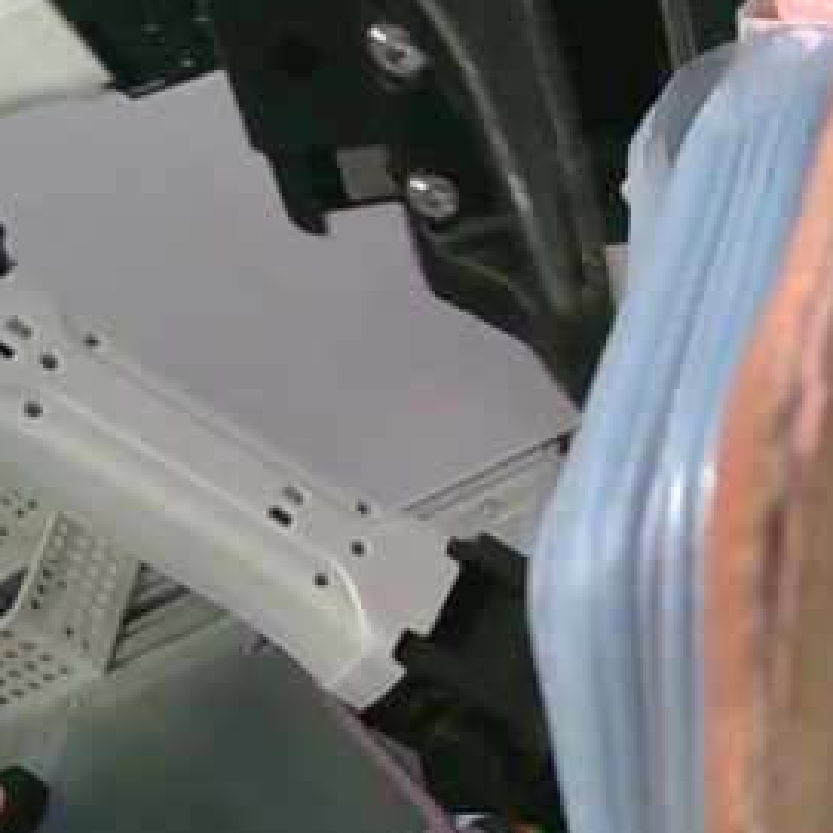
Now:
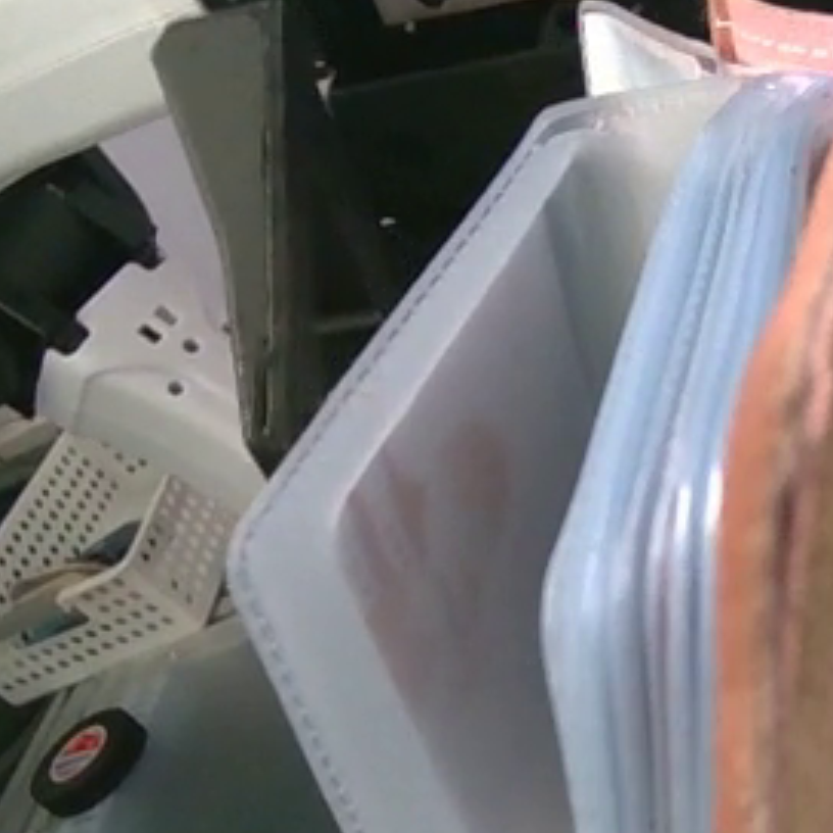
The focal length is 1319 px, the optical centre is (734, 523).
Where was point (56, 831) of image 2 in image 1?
out of view
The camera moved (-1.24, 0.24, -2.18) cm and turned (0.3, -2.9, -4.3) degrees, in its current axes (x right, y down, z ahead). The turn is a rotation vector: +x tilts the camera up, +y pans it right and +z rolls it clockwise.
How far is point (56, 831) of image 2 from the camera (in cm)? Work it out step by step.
In image 1: out of view, so can't triangulate
Depth ≈ 84.4 cm
